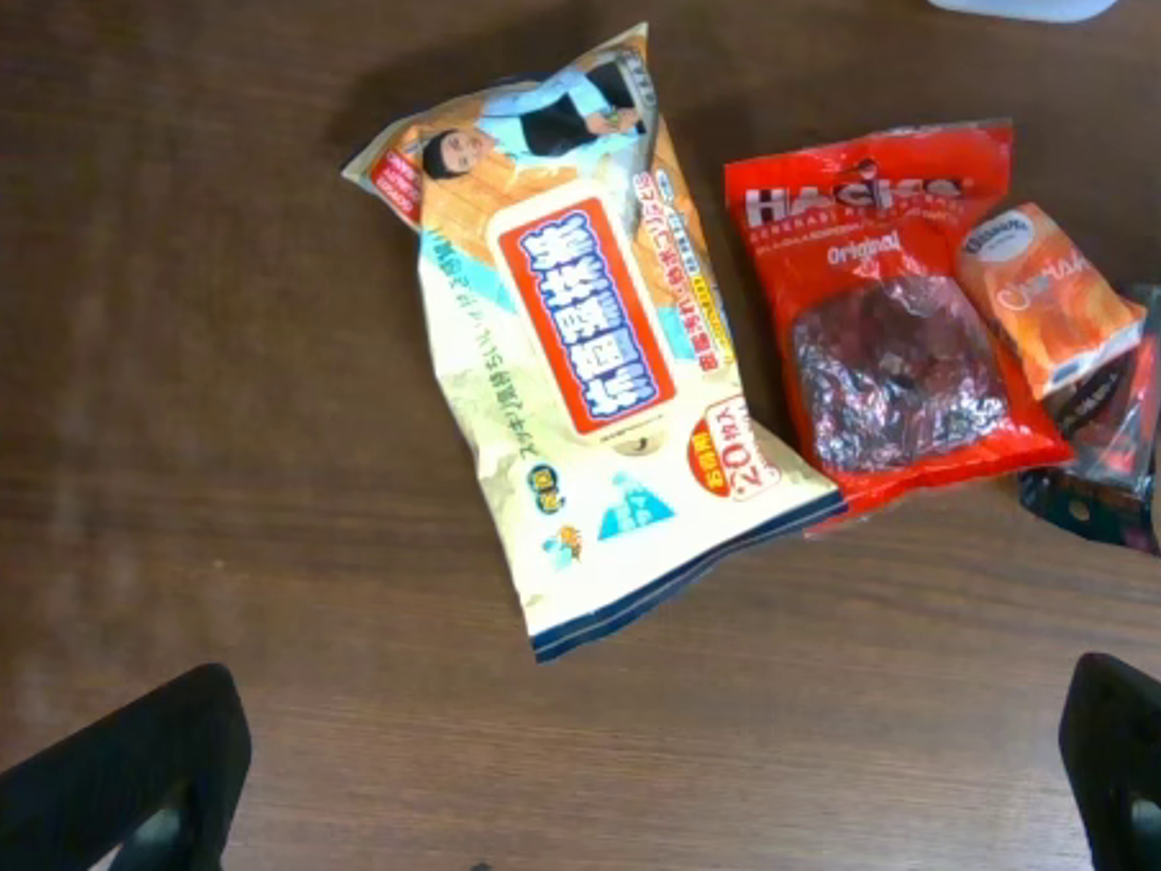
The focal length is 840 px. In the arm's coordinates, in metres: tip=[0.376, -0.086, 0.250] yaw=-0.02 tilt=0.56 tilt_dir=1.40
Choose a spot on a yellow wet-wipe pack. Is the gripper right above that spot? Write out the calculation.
Yellow wet-wipe pack: pixel (639, 477)
Going straight down, the gripper lands at: (598, 552)
Gap right in the image ≈ 0.015 m
Gap up in the image ≈ 0.030 m
Image right, in the arm's axes = (cos(yaw), sin(yaw)) = (cos(-0.02), sin(-0.02)) = (1.000, -0.020)
Image up, in the arm's axes = (-sin(yaw), cos(yaw)) = (0.020, 1.000)
Move = gap right × image right + gap up × image up = 0.015 × (1.000, -0.020) + 0.030 × (0.020, 1.000) = (0.016, 0.030) m
Target = tip + move = (0.376, -0.086) + (0.016, 0.030) = (0.392, -0.056) m
Length of the move = √(0.016² + 0.030²) = 0.034 m
Lined up (within 0.02 m)? 0.034 ≥ 0.02, so no
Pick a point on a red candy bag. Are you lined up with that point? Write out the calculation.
Red candy bag: pixel (918, 411)
Going straight down, the gripper lands at: (598, 552)
Gap right in the image ≈ 0.124 m
Gap up in the image ≈ 0.057 m
Image right, in the arm's axes = (cos(yaw), sin(yaw)) = (cos(-0.02), sin(-0.02)) = (1.000, -0.020)
Image up, in the arm's axes = (-sin(yaw), cos(yaw)) = (0.020, 1.000)
Move = gap right × image right + gap up × image up = 0.124 × (1.000, -0.020) + 0.057 × (0.020, 1.000) = (0.125, 0.055) m
Target = tip + move = (0.376, -0.086) + (0.125, 0.055) = (0.501, -0.031) m
Length of the move = √(0.125² + 0.055²) = 0.137 m
Lined up (within 0.02 m)? 0.137 ≥ 0.02, so no
